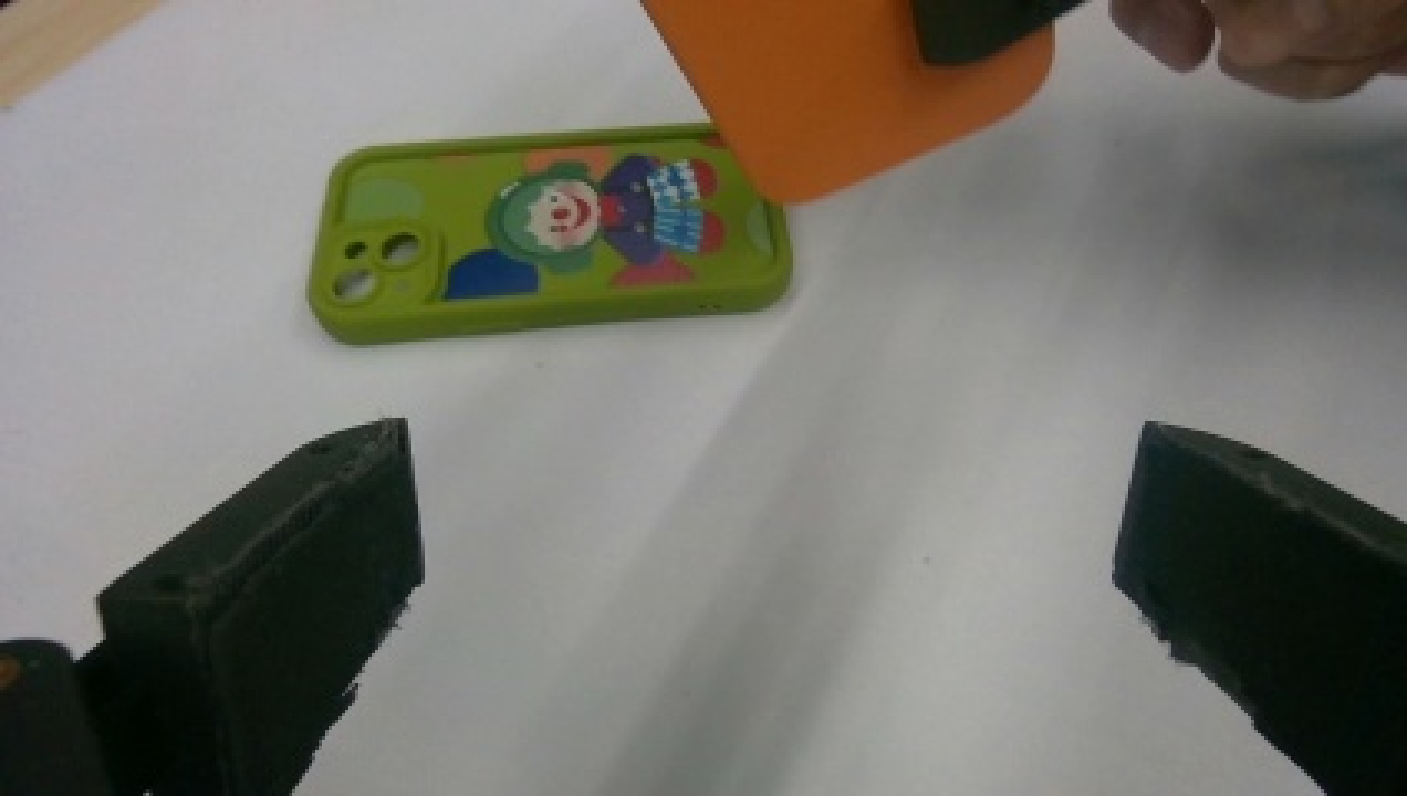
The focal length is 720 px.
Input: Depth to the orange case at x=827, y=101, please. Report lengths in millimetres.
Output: Around 160 millimetres.
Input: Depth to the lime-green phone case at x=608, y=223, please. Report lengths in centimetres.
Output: Around 23.5 centimetres.
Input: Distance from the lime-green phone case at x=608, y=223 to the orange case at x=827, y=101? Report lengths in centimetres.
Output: Around 9.6 centimetres.
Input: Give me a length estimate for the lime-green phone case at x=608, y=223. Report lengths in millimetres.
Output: Around 150 millimetres.
